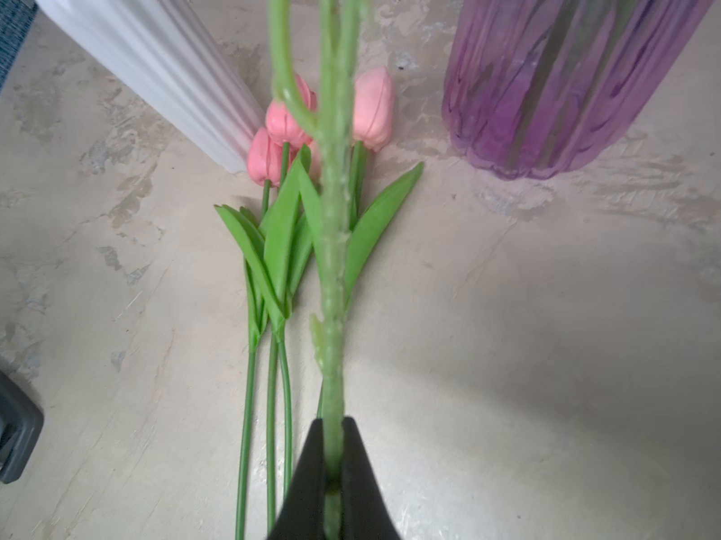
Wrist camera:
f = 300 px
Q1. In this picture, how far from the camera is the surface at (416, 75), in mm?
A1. Depth: 255 millimeters.

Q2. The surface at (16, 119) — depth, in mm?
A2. Somewhere near 364 millimeters.

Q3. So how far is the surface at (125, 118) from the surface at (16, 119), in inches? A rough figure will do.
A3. About 8 inches.

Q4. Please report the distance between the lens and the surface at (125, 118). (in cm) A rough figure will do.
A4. I'd estimate 32 centimeters.

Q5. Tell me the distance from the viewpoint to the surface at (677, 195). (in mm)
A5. Roughly 203 millimeters from the viewpoint.

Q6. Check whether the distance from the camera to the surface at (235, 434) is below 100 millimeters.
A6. no

